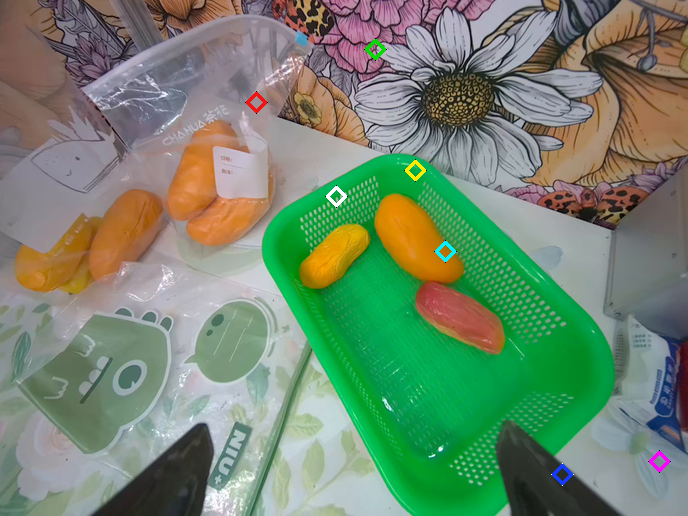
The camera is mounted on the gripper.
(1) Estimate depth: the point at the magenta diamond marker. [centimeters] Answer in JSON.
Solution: {"value_cm": 30.8}
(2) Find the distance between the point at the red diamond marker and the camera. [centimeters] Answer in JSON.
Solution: {"value_cm": 38.2}
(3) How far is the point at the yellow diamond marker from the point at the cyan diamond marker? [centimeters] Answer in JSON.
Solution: {"value_cm": 11.7}
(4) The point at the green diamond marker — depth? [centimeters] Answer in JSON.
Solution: {"value_cm": 42.9}
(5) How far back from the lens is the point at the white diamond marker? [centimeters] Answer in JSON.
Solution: {"value_cm": 41.6}
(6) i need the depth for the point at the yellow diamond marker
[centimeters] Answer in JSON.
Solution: {"value_cm": 41.3}
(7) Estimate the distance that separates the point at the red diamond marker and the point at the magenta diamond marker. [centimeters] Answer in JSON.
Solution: {"value_cm": 62.3}
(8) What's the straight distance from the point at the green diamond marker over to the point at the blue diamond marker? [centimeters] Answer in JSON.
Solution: {"value_cm": 49.0}
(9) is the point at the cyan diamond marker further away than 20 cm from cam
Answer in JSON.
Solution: {"value": true}
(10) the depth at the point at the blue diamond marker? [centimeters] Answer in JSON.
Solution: {"value_cm": 6.7}
